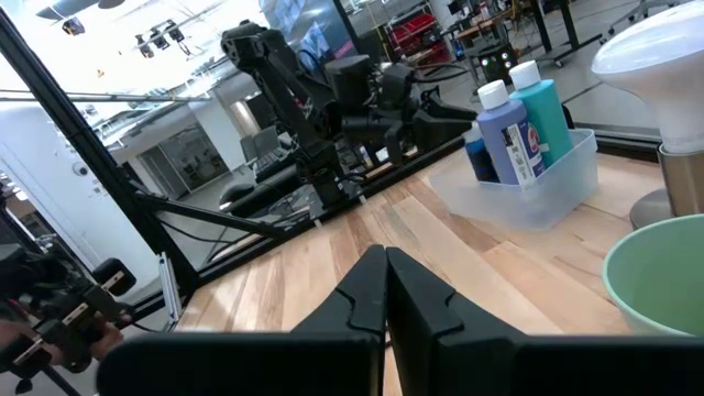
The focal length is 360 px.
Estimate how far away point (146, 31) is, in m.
4.03
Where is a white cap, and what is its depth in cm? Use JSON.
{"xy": [492, 92], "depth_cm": 36.8}
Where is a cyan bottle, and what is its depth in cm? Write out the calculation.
Location: (536, 92)
Edges: (519, 65), (565, 153)
Apparent span = √((565 - 519)² + (153 - 65)²) = 99 px
Real span ≈ 11.1 cm
Depth = focal length · real span / apparent span = 360 · 11.1 / 99 = 40.4 cm
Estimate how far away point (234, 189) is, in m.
1.13
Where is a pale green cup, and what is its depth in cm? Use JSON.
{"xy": [653, 264], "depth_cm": 18.1}
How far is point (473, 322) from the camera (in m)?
0.06
